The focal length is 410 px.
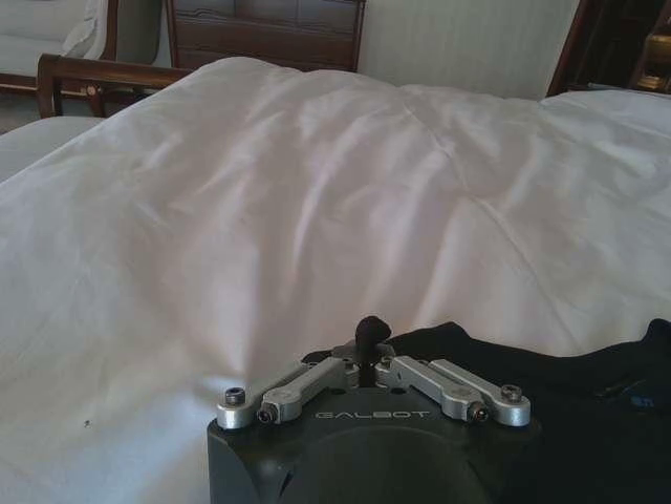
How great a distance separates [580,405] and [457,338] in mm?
74

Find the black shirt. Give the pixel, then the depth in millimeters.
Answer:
(567, 399), 229 millimeters

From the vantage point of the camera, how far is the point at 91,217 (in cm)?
30.7

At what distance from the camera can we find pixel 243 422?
13.2cm

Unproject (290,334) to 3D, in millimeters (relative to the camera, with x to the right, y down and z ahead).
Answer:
(-29, 48, 262)

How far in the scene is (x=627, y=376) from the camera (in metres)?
0.248

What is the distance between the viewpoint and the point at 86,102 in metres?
2.422

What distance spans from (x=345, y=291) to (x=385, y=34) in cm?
312.3

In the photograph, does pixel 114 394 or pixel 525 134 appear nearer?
pixel 114 394

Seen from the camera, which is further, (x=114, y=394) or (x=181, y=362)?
(x=181, y=362)

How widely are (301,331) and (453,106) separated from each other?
0.849 meters

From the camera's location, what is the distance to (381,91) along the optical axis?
99.1cm

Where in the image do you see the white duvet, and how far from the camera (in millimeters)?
(316, 210), 404 millimeters

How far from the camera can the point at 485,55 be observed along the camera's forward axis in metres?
3.058

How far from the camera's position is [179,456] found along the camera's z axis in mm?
188

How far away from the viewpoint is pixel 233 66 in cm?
103.0

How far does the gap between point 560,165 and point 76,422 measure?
69.9cm

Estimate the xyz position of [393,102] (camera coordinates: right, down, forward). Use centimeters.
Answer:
(12.1, -33.3, 88.7)

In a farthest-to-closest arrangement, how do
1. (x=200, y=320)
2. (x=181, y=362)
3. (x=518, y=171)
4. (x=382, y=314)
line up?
(x=518, y=171) → (x=382, y=314) → (x=200, y=320) → (x=181, y=362)
